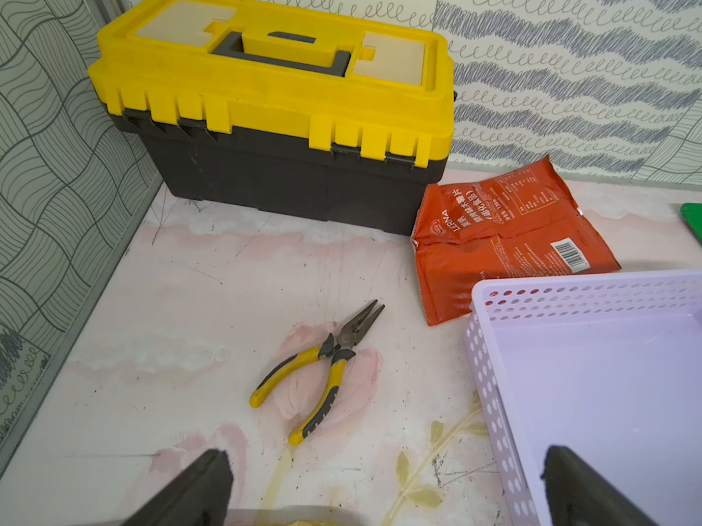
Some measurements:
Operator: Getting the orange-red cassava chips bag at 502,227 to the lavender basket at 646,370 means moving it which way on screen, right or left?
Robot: right
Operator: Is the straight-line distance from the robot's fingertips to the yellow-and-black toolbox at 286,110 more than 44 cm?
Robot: No.
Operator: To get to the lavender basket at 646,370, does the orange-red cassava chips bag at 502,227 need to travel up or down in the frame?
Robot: down
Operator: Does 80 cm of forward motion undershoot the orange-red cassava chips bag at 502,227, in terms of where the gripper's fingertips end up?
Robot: No.
